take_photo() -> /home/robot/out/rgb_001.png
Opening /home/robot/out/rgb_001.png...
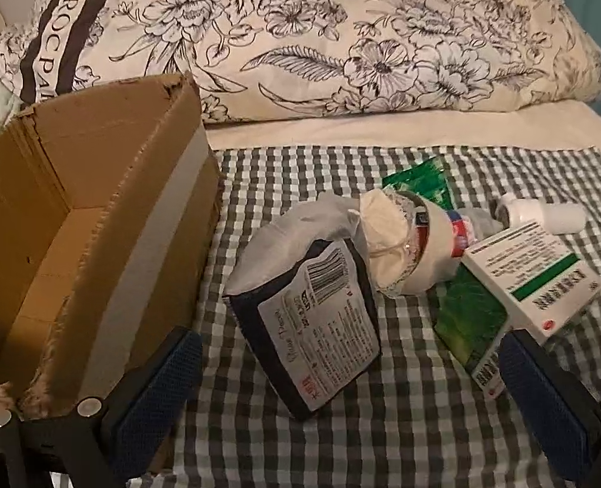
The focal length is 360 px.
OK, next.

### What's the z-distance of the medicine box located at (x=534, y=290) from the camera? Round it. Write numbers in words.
eighteen centimetres

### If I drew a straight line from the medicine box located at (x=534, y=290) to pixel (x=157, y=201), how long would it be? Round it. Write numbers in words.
twenty-three centimetres

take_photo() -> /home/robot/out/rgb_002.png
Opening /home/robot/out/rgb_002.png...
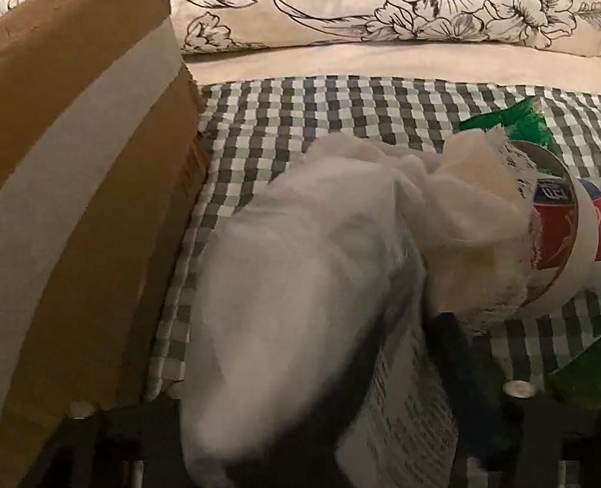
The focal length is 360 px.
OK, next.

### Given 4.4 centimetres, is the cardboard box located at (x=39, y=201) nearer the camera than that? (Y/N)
N

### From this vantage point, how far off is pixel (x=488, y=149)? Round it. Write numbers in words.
twelve centimetres

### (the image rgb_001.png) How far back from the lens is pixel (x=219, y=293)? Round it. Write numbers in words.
thirty-one centimetres

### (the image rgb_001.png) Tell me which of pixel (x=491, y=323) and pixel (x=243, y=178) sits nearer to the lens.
pixel (x=491, y=323)

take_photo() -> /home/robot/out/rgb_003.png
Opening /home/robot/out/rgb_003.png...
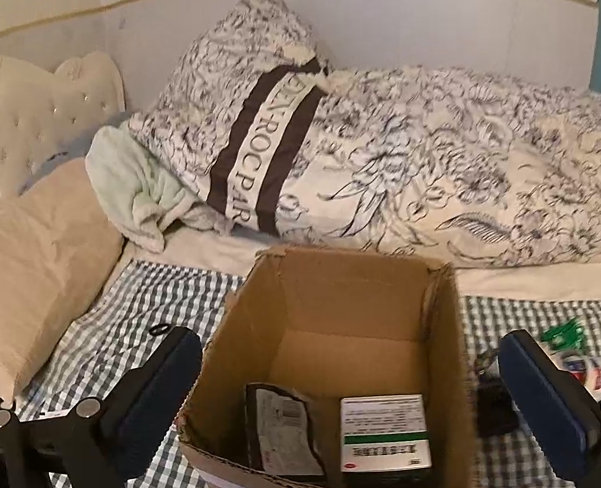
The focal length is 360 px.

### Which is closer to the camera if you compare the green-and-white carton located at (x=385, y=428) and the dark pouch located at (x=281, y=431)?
the green-and-white carton

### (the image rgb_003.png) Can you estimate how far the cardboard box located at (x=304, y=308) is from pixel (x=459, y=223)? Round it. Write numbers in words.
twenty-eight centimetres

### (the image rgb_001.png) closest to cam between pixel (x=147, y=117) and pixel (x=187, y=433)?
pixel (x=187, y=433)

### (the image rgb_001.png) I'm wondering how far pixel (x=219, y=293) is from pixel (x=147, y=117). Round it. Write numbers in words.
seventeen centimetres

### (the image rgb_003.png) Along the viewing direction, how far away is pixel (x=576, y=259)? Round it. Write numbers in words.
fifty-four centimetres

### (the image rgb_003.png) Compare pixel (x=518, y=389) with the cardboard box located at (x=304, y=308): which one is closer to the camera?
pixel (x=518, y=389)

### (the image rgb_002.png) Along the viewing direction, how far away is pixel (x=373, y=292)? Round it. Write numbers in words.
eight centimetres

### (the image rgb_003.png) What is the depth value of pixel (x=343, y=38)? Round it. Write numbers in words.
one hundred eleven centimetres

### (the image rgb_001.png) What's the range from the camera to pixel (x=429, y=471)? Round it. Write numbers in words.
nineteen centimetres

